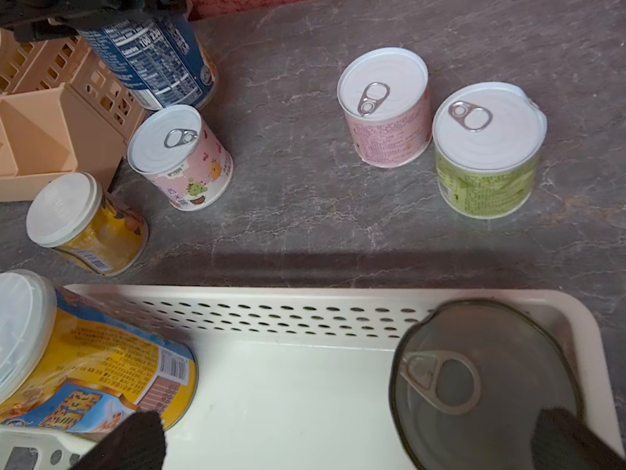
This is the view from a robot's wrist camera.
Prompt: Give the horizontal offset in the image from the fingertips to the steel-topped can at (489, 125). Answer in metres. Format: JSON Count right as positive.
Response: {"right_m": 0.102}

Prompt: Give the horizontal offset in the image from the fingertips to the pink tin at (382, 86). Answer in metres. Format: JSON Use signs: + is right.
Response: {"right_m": 0.031}

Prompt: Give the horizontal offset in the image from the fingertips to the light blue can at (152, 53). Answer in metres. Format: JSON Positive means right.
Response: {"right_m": -0.169}

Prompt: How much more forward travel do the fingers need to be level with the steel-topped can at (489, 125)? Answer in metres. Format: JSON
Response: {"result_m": 0.215}

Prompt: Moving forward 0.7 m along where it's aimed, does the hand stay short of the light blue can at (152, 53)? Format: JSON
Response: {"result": false}

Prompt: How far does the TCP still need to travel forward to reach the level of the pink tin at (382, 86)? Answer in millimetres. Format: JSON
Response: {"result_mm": 274}

